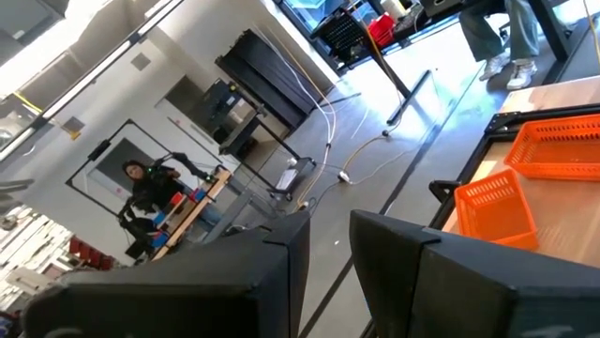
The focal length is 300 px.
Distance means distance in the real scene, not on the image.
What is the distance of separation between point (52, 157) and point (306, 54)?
3147mm

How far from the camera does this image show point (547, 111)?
501mm

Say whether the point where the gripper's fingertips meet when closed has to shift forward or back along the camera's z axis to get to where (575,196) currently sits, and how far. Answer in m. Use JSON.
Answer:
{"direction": "forward", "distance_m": 0.295}

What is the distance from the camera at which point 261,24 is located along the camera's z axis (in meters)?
3.633

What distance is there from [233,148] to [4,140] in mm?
2212

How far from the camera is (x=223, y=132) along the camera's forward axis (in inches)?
122.75

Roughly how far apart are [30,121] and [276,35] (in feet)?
8.977

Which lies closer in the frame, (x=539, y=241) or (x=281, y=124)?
(x=539, y=241)

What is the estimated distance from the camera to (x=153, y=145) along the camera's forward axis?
3.656m

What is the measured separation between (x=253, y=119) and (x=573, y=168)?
8.749 feet

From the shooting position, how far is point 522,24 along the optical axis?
1357 millimetres

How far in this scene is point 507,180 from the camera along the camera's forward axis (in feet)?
1.520

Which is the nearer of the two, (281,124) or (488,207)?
(488,207)

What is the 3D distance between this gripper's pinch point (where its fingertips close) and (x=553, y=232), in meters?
0.430

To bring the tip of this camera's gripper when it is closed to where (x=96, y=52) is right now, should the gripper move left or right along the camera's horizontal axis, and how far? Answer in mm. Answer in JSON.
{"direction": "left", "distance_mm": 2167}

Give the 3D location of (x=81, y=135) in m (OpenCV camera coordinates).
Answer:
(-2.532, -0.427, 3.433)

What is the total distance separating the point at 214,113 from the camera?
3071 mm

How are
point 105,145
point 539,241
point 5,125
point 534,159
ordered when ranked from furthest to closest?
point 105,145
point 5,125
point 534,159
point 539,241

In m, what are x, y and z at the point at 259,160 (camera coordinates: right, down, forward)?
(-0.548, -0.164, 3.851)

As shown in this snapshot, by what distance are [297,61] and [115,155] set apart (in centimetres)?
245.6

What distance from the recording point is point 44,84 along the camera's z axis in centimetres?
303.5

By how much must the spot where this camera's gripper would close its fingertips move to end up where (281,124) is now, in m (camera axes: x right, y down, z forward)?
(-0.273, -0.632, 3.733)

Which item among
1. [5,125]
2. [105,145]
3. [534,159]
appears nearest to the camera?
[534,159]

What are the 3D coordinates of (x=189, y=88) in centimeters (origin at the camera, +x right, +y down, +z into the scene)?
(-139.2, -104.1, 373.6)

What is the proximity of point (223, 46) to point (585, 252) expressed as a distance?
3.792 metres

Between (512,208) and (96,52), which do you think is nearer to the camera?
(512,208)

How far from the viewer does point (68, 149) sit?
341.1 centimetres
